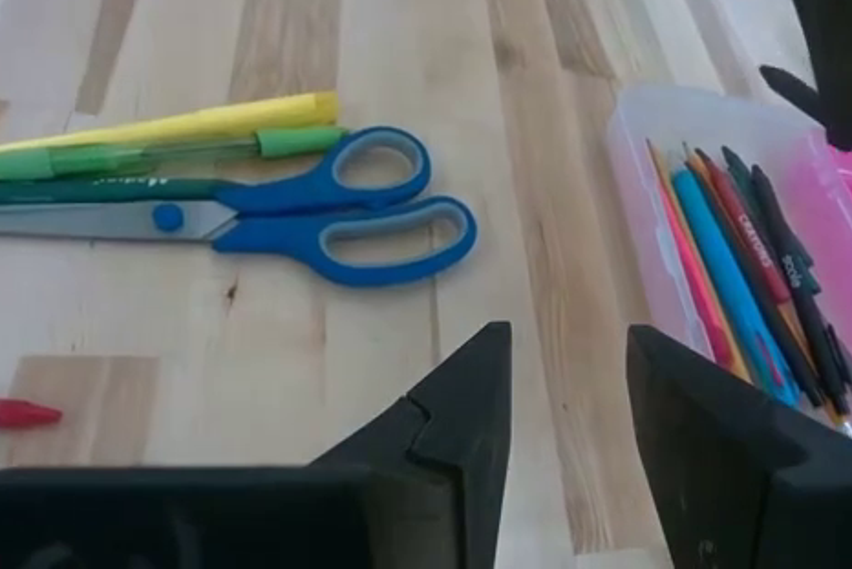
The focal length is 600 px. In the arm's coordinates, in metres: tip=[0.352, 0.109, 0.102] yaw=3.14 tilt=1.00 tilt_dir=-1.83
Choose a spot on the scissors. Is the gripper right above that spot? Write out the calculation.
Scissors: pixel (322, 222)
Where the gripper would land: (415, 478)
Offset right in the picture: about -0.048 m
Offset up in the picture: about 0.090 m
Picture right, in the arm's axes = (cos(yaw), sin(yaw)) = (cos(3.14), sin(3.14)) = (-1.000, 0.002)
Picture up, in the arm's axes = (-sin(yaw), cos(yaw)) = (-0.002, -1.000)
Move = offset right * picture right + offset up * picture up = -0.048 * (-1.000, 0.002) + 0.090 * (-0.002, -1.000) = (0.048, -0.090) m
New position = tip + move = (0.352, 0.109) + (0.048, -0.090) = (0.400, 0.019) m
Distance to move = sqrt(0.048^2 + (-0.090)^2) = 0.102 m
Lined up (within 0.02 m)? 0.102 >= 0.02, so no
